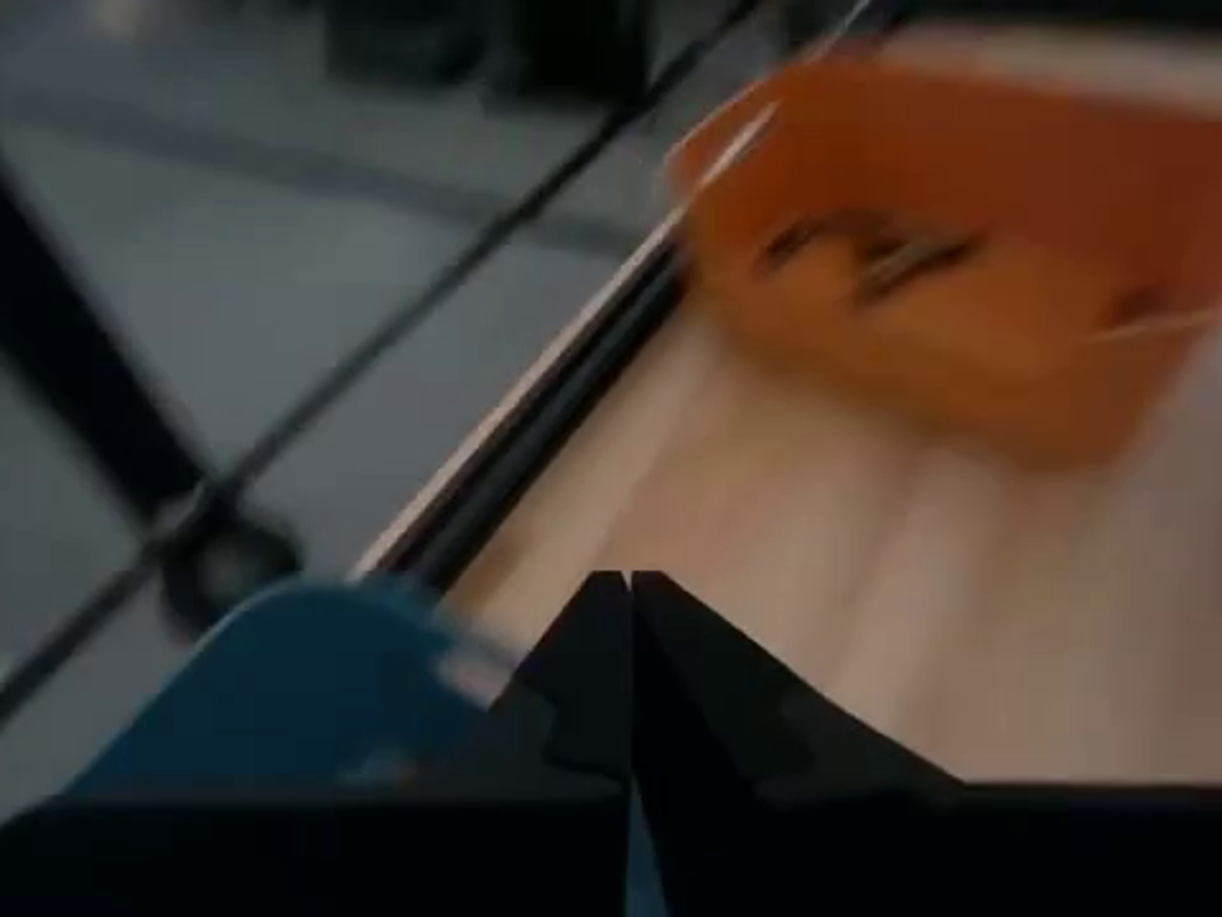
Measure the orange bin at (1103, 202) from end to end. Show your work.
True size ≈ 19.7 cm
Edges: (699, 127), (1215, 325)
Apparent size = √((1215 - 699)² + (325 - 127)²) = 553 px
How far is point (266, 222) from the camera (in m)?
2.204
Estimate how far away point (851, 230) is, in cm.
40.2
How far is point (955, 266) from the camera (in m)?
0.374
